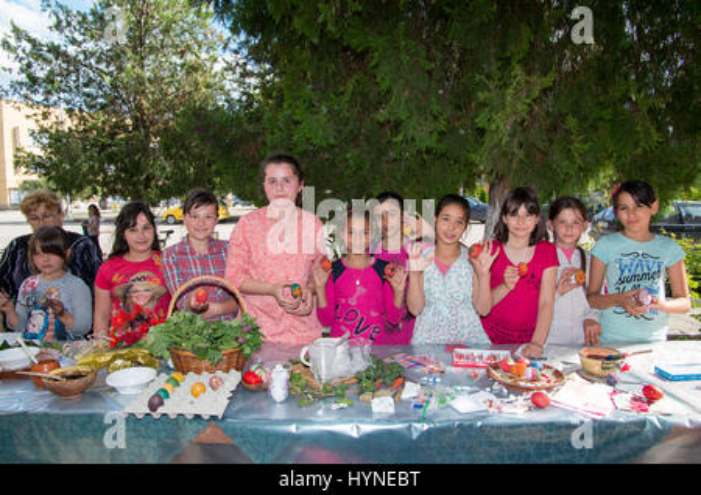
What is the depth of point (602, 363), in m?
2.146
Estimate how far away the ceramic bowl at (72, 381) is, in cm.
198.5
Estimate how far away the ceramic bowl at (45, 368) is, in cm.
214.3
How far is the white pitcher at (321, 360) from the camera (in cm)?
202.9
